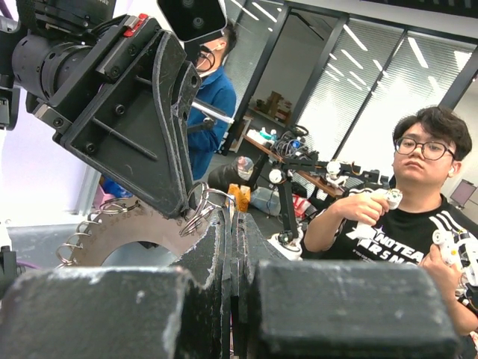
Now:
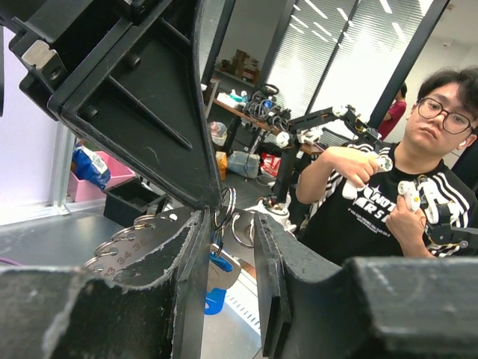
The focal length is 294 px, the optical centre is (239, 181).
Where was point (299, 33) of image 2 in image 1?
[334, 80]
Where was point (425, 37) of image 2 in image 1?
[460, 92]
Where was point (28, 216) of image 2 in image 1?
[55, 221]
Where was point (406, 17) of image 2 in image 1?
[442, 72]
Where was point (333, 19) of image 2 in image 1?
[368, 69]
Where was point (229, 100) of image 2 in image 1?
[258, 137]
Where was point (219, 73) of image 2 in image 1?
[252, 111]
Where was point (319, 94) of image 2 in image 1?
[348, 140]
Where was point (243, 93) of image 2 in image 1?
[273, 131]
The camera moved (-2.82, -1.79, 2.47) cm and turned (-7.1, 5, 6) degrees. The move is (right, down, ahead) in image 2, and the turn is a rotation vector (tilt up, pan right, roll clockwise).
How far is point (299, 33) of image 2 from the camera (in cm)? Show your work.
Same point in image 1: (334, 80)
Lens distortion: small
Without the rotation = (334, 80) rotated by (7.1, -5, -6) degrees = (297, 32)
Parallax in x = 297 − 299 = -2 px, too small to triangulate
Depth by eye ≈ 397.9 cm
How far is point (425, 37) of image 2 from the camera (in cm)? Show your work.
Same point in image 1: (460, 92)
Lens distortion: small
Without the rotation = (460, 92) rotated by (7.1, -5, -6) degrees = (420, 36)
Parallax in x = 420 − 425 = -5 px, too small to triangulate
Depth by eye ≈ 333.3 cm
